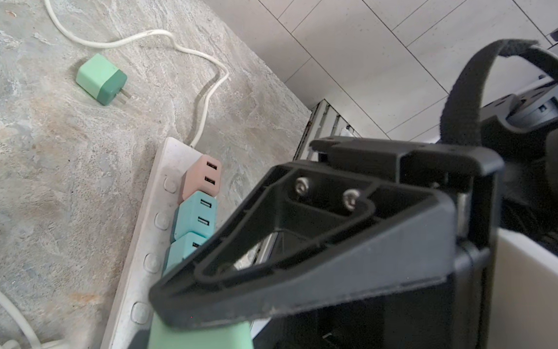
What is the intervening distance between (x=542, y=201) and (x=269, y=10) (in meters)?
0.59

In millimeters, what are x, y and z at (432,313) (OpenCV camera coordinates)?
(43, 38, 114)

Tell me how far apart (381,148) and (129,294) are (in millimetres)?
236

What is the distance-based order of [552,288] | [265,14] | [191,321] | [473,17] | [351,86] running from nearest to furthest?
[191,321], [552,288], [473,17], [265,14], [351,86]

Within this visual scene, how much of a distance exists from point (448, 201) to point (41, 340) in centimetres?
28.9

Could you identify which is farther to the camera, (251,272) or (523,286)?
(523,286)

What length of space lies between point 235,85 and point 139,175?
258mm

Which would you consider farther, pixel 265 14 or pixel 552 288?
pixel 265 14

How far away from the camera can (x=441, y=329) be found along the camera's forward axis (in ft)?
0.37

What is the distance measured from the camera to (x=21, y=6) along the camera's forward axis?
0.32 metres

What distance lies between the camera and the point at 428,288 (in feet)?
0.37

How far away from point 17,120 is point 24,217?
9.7cm

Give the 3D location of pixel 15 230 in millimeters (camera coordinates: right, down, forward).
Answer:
(-229, 47, 239)

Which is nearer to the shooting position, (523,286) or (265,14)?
(523,286)

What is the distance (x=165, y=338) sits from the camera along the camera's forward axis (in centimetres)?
7.3

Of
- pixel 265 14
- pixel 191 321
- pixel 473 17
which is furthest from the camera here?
pixel 265 14

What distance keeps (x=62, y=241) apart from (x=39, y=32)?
242mm

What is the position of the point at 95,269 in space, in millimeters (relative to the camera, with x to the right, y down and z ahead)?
(-172, 85, 277)

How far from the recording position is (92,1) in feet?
1.32

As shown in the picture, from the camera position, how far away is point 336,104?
740mm

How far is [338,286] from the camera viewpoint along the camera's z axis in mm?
91

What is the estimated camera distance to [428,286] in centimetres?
11.3

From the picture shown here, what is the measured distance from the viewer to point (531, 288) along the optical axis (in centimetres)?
11.6
